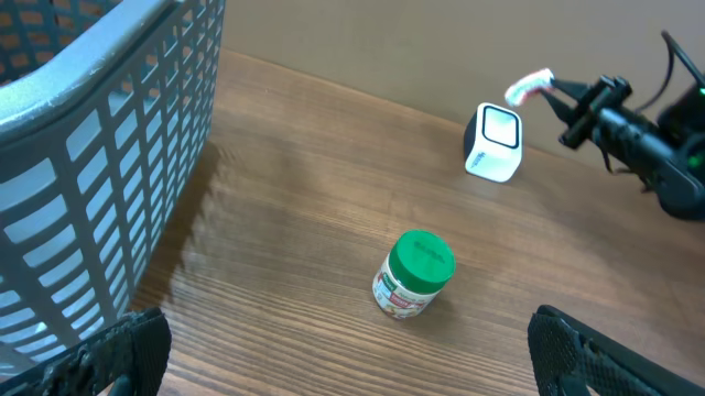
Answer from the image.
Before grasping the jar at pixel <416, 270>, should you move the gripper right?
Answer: Yes
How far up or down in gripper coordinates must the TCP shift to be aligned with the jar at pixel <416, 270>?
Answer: Down 14.8 centimeters
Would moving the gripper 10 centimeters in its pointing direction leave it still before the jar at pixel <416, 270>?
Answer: Yes
